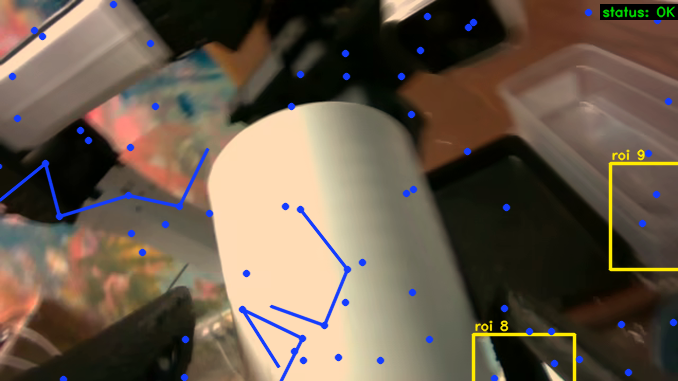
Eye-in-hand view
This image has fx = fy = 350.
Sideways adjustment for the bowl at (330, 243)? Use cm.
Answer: 0.1 to the left
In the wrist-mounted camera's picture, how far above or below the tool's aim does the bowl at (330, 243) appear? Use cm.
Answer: 2.6 up
